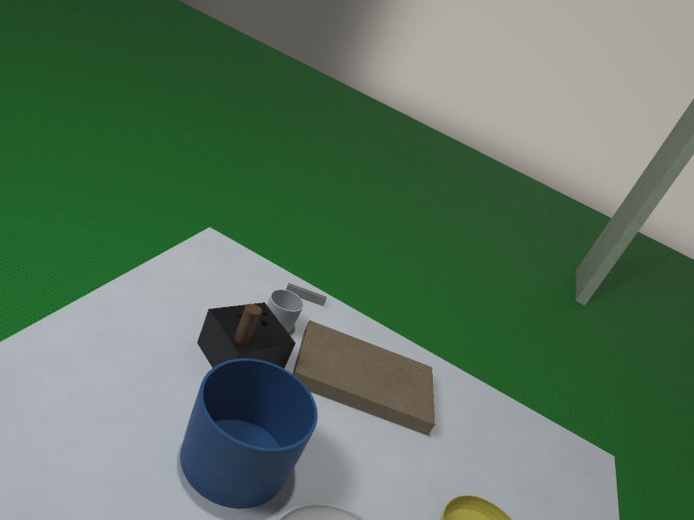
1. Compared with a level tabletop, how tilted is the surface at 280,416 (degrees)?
88
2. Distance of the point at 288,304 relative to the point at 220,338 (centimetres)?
18
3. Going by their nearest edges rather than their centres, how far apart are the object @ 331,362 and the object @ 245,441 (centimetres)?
10
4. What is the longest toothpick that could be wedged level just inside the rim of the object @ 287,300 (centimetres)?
5
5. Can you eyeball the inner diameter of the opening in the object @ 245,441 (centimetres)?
13
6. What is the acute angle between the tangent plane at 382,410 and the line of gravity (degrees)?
1
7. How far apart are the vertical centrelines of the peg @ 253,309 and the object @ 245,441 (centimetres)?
14
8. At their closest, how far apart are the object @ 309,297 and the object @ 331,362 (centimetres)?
9
